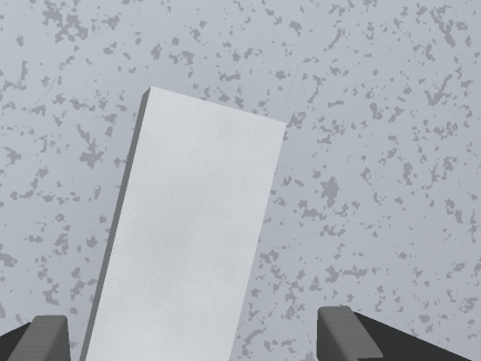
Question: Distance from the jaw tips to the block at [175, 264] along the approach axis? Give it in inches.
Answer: 1.9

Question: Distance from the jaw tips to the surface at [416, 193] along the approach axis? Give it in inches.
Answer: 4.0

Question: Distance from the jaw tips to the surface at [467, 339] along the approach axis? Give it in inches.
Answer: 3.8

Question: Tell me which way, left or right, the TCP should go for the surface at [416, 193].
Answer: right

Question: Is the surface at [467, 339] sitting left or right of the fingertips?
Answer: right

